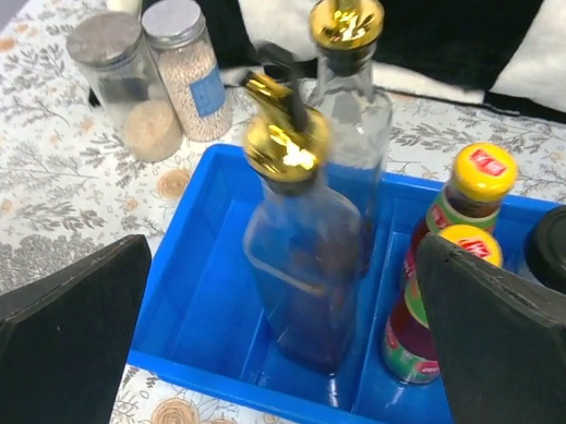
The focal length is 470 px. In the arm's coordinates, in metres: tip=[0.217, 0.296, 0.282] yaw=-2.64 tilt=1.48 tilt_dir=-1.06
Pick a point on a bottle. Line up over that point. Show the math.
Bottle: at (305, 222)
Going straight down, the gripper lands at: (320, 404)
Error right in the picture ≈ 0.005 m (measured in the arm's xy plane; from this camera angle, the point appears left of the landing spot)
Error up in the picture ≈ 0.041 m
Picture right, in the arm's axes = (cos(yaw), sin(yaw)) = (cos(-2.64), sin(-2.64)) = (-0.877, -0.481)
Picture up, in the arm's axes = (-sin(yaw), cos(yaw)) = (0.481, -0.877)
Move = error right × picture right + error up × picture up = 0.005 × (-0.877, -0.481) + 0.041 × (0.481, -0.877) = (0.015, -0.038) m
New position = tip + move = (0.217, 0.296) + (0.015, -0.038) = (0.232, 0.258) m
Distance to move = √(0.015² + (-0.038)²) = 0.041 m
Lined up before moving (within 0.02 m)? 0.041 ≥ 0.02, so no
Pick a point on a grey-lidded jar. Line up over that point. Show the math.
Grey-lidded jar: at (173, 17)
Going straight down, the gripper lands at: (320, 404)
Error right in the picture ≈ -0.113 m
Error up in the picture ≈ 0.303 m
Picture right, in the arm's axes = (cos(yaw), sin(yaw)) = (cos(-2.64), sin(-2.64)) = (-0.877, -0.481)
Picture up, in the arm's axes = (-sin(yaw), cos(yaw)) = (0.481, -0.877)
Move = error right × picture right + error up × picture up = -0.113 × (-0.877, -0.481) + 0.303 × (0.481, -0.877) = (0.245, -0.211) m
New position = tip + move = (0.217, 0.296) + (0.245, -0.211) = (0.462, 0.085) m
Distance to move = √(0.245² + (-0.211)²) = 0.323 m
Lined up before moving (within 0.02 m)? 0.323 ≥ 0.02, so no
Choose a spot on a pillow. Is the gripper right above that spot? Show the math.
Pillow: at (552, 23)
Going straight down, the gripper lands at: (320, 404)
Error right in the picture ≈ 0.231 m
Error up in the picture ≈ 0.296 m
Picture right, in the arm's axes = (cos(yaw), sin(yaw)) = (cos(-2.64), sin(-2.64)) = (-0.877, -0.481)
Picture up, in the arm's axes = (-sin(yaw), cos(yaw)) = (0.481, -0.877)
Move = error right × picture right + error up × picture up = 0.231 × (-0.877, -0.481) + 0.296 × (0.481, -0.877) = (-0.060, -0.371) m
New position = tip + move = (0.217, 0.296) + (-0.060, -0.371) = (0.157, -0.075) m
Distance to move = √((-0.060)² + (-0.371)²) = 0.376 m
Lined up (within 0.02 m)? 0.376 ≥ 0.02, so no
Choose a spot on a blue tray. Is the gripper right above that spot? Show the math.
Blue tray: at (202, 344)
Going straight down, the gripper lands at: (320, 404)
Error right in the picture ≈ -0.100 m
Error up in the picture ≈ 0.049 m
Picture right, in the arm's axes = (cos(yaw), sin(yaw)) = (cos(-2.64), sin(-2.64)) = (-0.877, -0.481)
Picture up, in the arm's axes = (-sin(yaw), cos(yaw)) = (0.481, -0.877)
Move = error right × picture right + error up × picture up = -0.100 × (-0.877, -0.481) + 0.049 × (0.481, -0.877) = (0.111, 0.005) m
New position = tip + move = (0.217, 0.296) + (0.111, 0.005) = (0.328, 0.301) m
Distance to move = √(0.111² + 0.005²) = 0.111 m
Lined up (within 0.02 m)? 0.111 ≥ 0.02, so no
